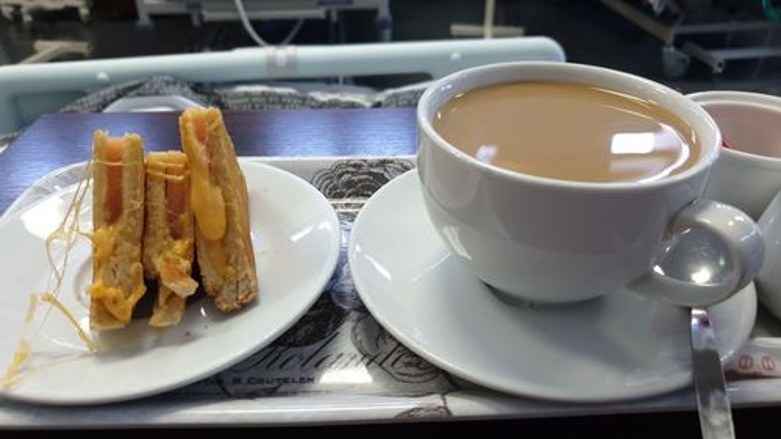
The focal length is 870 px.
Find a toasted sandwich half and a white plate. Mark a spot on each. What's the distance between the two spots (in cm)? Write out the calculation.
Toasted sandwich half: at (219, 210), depth ≈ 35.2 cm
White plate: at (516, 333), depth ≈ 33.3 cm
Difference in the image plane ≈ 12.6 cm
Depth difference = 35.2 - 33.3 = 1.9 cm
Total distance = sqrt(difference in the image plane^2 + depth difference^2) = sqrt(12.6^2 + 1.9^2) = 12.7 cm
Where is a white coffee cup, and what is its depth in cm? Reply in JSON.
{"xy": [577, 213], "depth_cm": 29.6}
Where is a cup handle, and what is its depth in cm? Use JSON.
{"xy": [734, 246], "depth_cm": 29.3}
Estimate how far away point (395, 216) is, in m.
0.400
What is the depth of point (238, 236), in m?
0.355
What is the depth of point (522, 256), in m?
0.313
